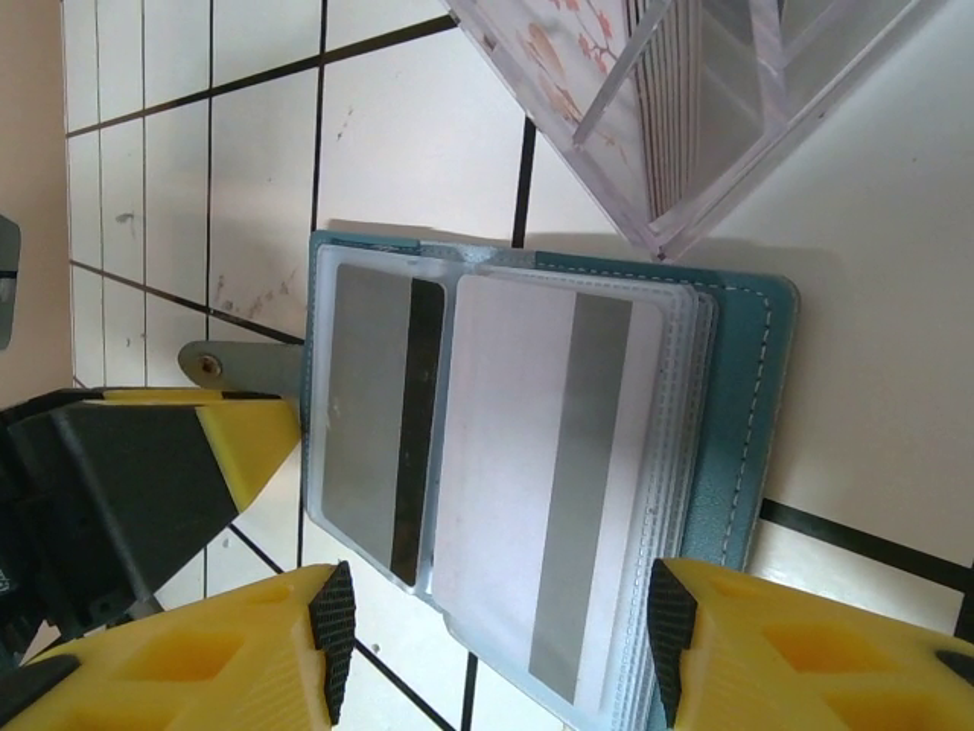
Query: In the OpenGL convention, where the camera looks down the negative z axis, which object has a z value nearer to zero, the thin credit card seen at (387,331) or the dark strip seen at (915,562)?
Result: the dark strip
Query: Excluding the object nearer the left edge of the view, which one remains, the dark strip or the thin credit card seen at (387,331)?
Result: the dark strip
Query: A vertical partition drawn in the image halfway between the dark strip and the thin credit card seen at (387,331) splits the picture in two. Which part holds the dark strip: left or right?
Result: right
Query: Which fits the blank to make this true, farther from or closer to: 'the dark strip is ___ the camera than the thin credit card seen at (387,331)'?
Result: closer to
